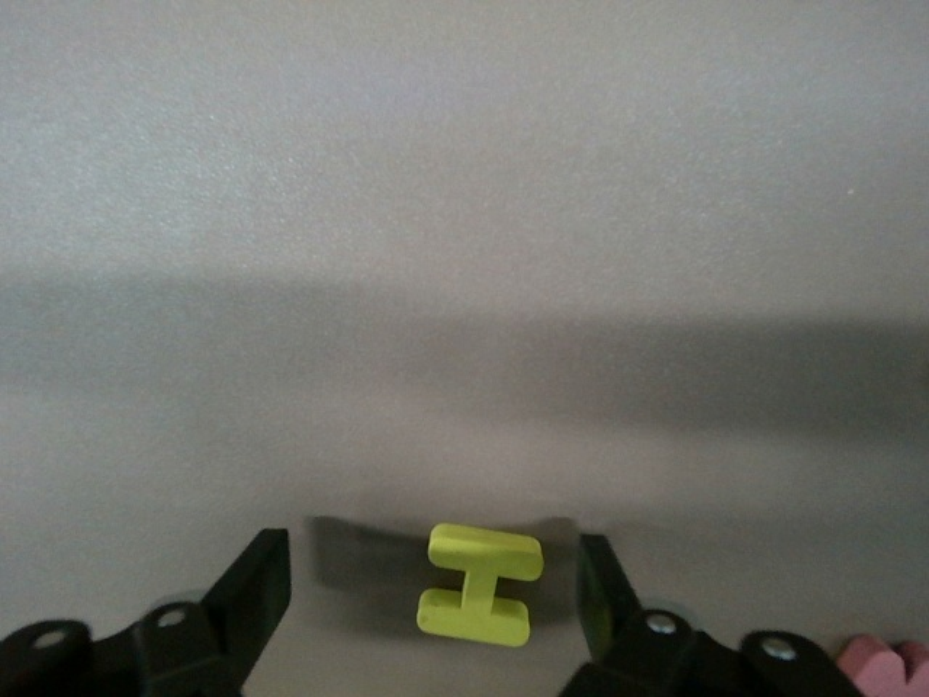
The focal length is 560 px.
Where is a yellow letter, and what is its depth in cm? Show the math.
Position in the image: (479, 584)
Endpoints: (471, 640), (490, 531)
Size in pixels = √((490 - 471)² + (640 - 531)²) = 111 px
Actual size ≈ 3.1 cm
Distance = focal length · actual size / size in pixels = 560 · 3.1 / 111 = 15.6 cm
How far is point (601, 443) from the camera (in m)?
0.156
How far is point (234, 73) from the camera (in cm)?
14.2
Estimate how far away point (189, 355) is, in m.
0.153
